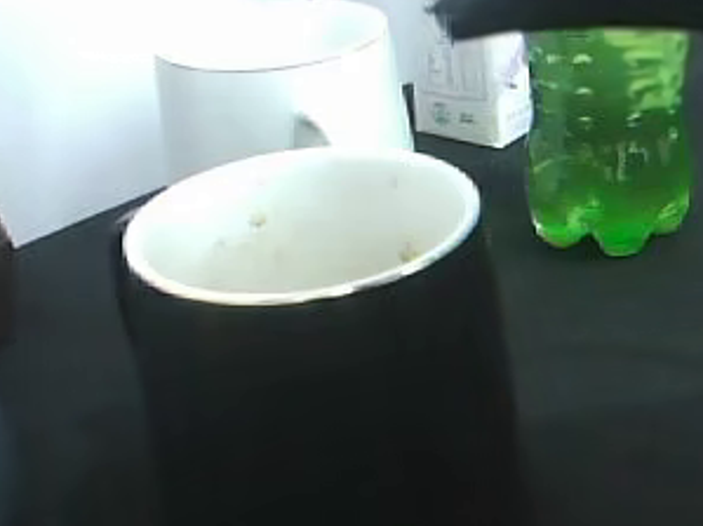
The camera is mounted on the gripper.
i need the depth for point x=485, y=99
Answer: 0.512 meters
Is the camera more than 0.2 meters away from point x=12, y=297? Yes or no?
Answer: yes
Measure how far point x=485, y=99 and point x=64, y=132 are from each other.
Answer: 0.177 meters
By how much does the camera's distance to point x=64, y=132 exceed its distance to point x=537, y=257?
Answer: 0.070 meters
